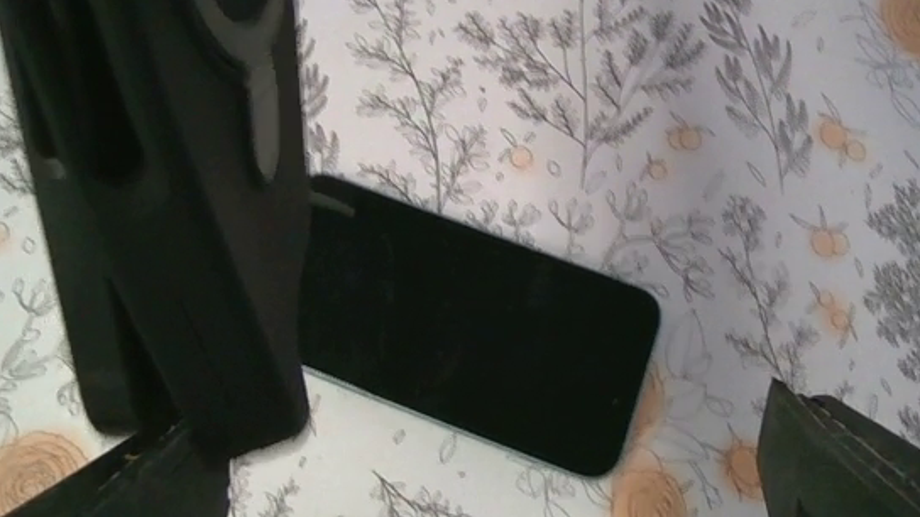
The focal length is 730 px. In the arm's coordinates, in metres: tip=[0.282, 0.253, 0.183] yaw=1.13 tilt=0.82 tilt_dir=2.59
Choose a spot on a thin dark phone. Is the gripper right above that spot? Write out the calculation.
Thin dark phone: pixel (457, 323)
Where the gripper would land: (464, 457)
Error right in the picture: about -0.003 m
Error up in the picture: about 0.045 m
Picture right, in the arm's axes = (cos(yaw), sin(yaw)) = (cos(1.13), sin(1.13)) = (0.427, 0.904)
Picture up, in the arm's axes = (-sin(yaw), cos(yaw)) = (-0.904, 0.427)
Move = error right * picture right + error up * picture up = -0.003 * (0.427, 0.904) + 0.045 * (-0.904, 0.427) = (-0.042, 0.017) m
New position = tip + move = (0.282, 0.253) + (-0.042, 0.017) = (0.240, 0.270) m
Length of the move = sqrt((-0.042)^2 + 0.017^2) = 0.045 m
Lined up (within 0.02 m)? 0.045 >= 0.02, so no
